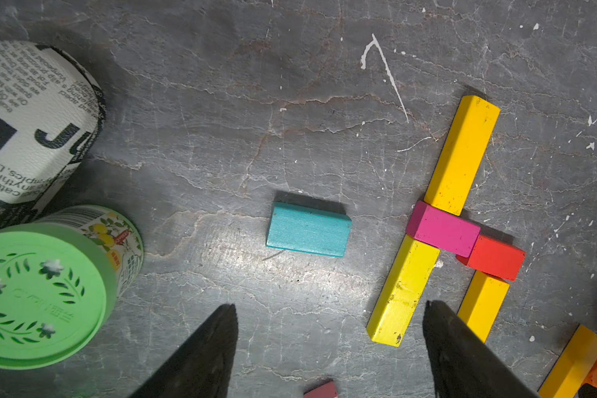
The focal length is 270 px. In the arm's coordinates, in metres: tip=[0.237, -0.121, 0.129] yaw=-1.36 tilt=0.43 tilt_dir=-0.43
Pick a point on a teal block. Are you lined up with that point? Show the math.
Teal block: at (304, 229)
Going straight down, the gripper lands at: (293, 226)
Offset right in the image ≈ 0.008 m
Offset up in the image ≈ -0.003 m
Image right, in the arm's axes = (cos(yaw), sin(yaw)) = (cos(-1.36), sin(-1.36)) = (0.209, -0.978)
Image up, in the arm's axes = (-sin(yaw), cos(yaw)) = (0.978, 0.209)
Move = offset right × image right + offset up × image up = 0.008 × (0.209, -0.978) + (-0.003) × (0.978, 0.209) = (-0.001, -0.008) m
Goal = tip + move = (0.237, -0.121) + (-0.001, -0.008) = (0.236, -0.129) m
Distance to move = √((-0.001)² + (-0.008)²) = 0.008 m
Lined up (within 0.02 m)? 0.008 < 0.02, so yes
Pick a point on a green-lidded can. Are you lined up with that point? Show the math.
Green-lidded can: at (38, 281)
Going straight down, the gripper lands at: (293, 226)
Offset right in the image ≈ -0.130 m
Offset up in the image ≈ -0.004 m
Image right, in the arm's axes = (cos(yaw), sin(yaw)) = (cos(-1.36), sin(-1.36)) = (0.209, -0.978)
Image up, in the arm's axes = (-sin(yaw), cos(yaw)) = (0.978, 0.209)
Move = offset right × image right + offset up × image up = -0.130 × (0.209, -0.978) + (-0.004) × (0.978, 0.209) = (-0.031, 0.126) m
Goal = tip + move = (0.237, -0.121) + (-0.031, 0.126) = (0.206, 0.005) m
Distance to move = √((-0.031)² + 0.126²) = 0.130 m
Lined up (within 0.02 m)? 0.130 ≥ 0.02, so no
